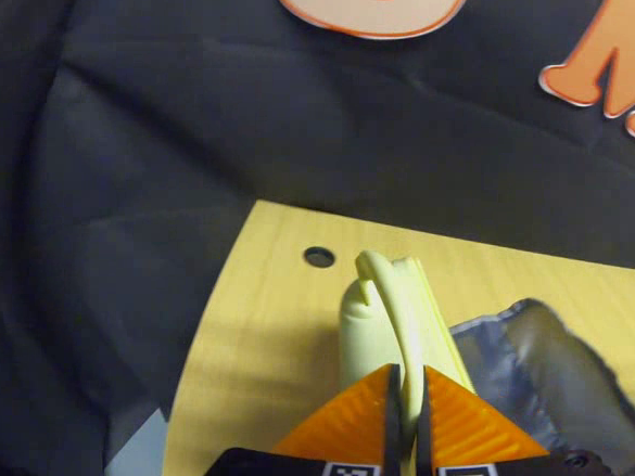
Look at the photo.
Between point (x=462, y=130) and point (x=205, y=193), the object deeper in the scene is point (x=205, y=193).
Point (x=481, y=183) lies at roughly 510 millimetres from the camera.
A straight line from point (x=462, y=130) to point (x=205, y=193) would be 433 millimetres long.
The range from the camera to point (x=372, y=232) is 614 millimetres.
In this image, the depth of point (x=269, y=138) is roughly 500 millimetres.
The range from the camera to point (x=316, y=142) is 500 millimetres.
